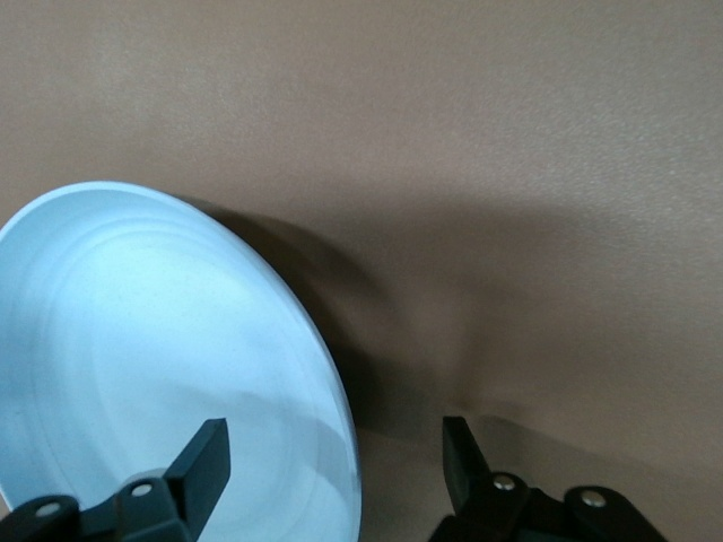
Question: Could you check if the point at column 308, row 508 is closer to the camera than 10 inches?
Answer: Yes.

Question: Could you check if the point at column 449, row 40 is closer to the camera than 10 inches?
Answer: Yes.

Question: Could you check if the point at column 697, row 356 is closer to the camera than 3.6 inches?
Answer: No.

